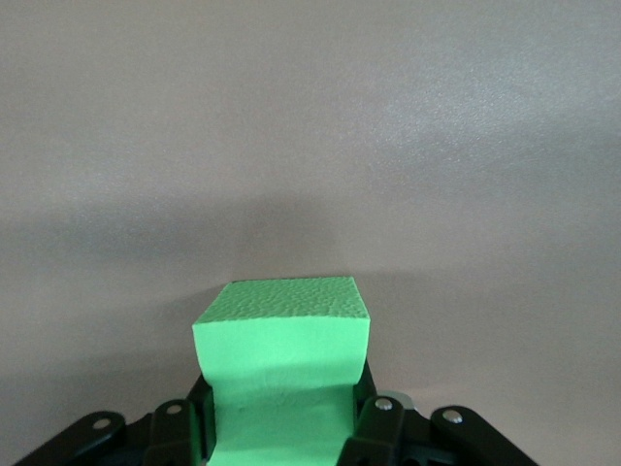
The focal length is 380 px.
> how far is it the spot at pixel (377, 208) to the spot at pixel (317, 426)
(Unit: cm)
9.7 centimeters
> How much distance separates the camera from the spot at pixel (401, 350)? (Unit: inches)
7.4 inches
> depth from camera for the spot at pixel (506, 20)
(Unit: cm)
16.5 centimeters
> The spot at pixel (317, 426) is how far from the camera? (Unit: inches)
5.0 inches
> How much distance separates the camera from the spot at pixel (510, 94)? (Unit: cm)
17.0 centimeters
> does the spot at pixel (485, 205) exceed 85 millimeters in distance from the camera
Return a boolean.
True
